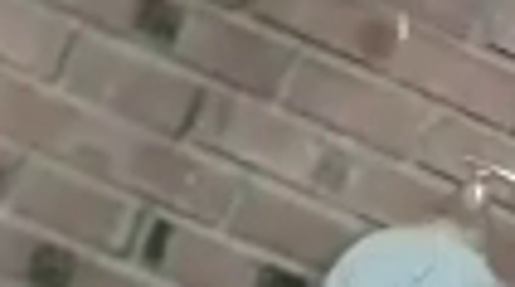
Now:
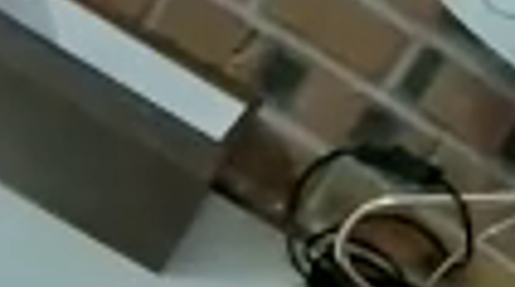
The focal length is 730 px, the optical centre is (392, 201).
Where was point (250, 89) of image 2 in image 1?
out of view
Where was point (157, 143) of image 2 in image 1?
out of view
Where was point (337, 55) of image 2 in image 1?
out of view
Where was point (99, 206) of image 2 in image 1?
out of view
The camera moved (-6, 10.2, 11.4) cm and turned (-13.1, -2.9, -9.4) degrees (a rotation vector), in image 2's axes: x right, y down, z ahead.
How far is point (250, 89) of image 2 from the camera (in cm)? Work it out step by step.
In image 1: out of view, so can't triangulate
Depth ≈ 55.1 cm
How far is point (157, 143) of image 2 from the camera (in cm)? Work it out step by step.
In image 1: out of view, so can't triangulate
Depth ≈ 40.9 cm
